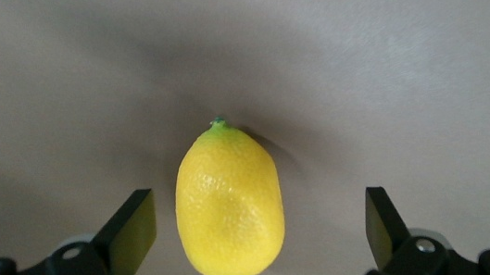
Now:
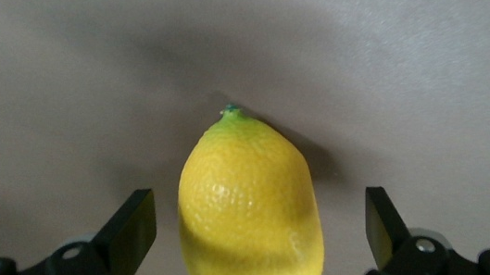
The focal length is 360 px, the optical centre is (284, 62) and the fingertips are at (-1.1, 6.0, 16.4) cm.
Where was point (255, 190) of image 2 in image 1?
[233, 180]
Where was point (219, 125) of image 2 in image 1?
[209, 132]
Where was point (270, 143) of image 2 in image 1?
[247, 146]
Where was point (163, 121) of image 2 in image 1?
[161, 116]
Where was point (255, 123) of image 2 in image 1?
[236, 132]
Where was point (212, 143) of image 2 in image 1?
[203, 146]
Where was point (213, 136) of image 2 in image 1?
[204, 140]
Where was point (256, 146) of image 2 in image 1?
[236, 148]
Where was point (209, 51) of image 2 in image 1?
[202, 61]
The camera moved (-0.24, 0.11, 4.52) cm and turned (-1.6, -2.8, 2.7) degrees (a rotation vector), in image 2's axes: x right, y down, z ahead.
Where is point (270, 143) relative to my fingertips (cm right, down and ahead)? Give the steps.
In image 1: (247, 146)
Lens distortion: small
Without the rotation = (247, 146) rotated by (1.6, 2.8, -2.7) degrees = (269, 136)
Parallax in y = 136 - 143 = -7 px, too small to triangulate
Depth by eye ≈ 15.1 cm
Right of the camera = (x - centre x) · depth / focal length = (270 - 284) · 15.1 / 360 = -0.6 cm
Down from the camera = (y - centre y) · depth / focal length = (143 - 62) · 15.1 / 360 = 3.4 cm
Offset = (right, down, depth) - fingertips = (-0.6, 3.4, 15.1) - (-1.1, 6.0, 16.4) = (0.5, -2.6, -1.3) cm
Between the fingers? no
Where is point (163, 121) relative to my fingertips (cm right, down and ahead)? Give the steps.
In image 1: (161, 116)
Lens distortion: small
Without the rotation = (161, 116) rotated by (1.6, 2.8, -2.7) degrees = (183, 110)
Parallax in x = 183 - 163 = 20 px
Pixels from centre = 183 - 284 = -101 px
Depth = (focal length · move right - pixels from centre · move ahead) / parallax = (360 · (-0.24) - (-101) · 4.52) / 20 = (-86.4 - (-456.52)) / 20 = 370.12 / 20 = 18.5 cm
Right of the camera = (x - centre x) · depth / focal length = (163 - 284) · 18.5 / 360 = -6.2 cm
Down from the camera = (y - centre y) · depth / focal length = (121 - 62) · 18.5 / 360 = 3.0 cm
Offset = (right, down, depth) - fingertips = (-6.2, 3.0, 18.5) - (-1.1, 6.0, 16.4) = (-5.1, -3.0, 2.1) cm
Between the fingers? no
